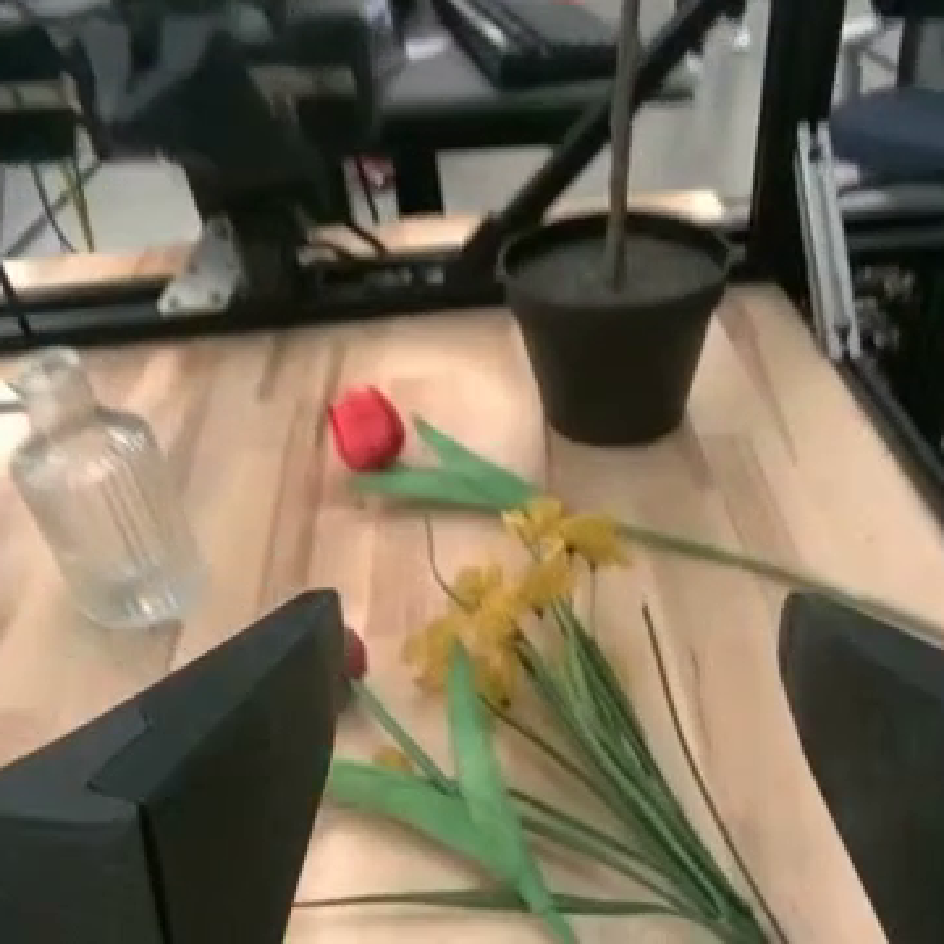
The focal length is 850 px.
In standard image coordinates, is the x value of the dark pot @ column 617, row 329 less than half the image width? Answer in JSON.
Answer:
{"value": "no"}
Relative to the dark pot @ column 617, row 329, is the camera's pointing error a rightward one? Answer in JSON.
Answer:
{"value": "no"}
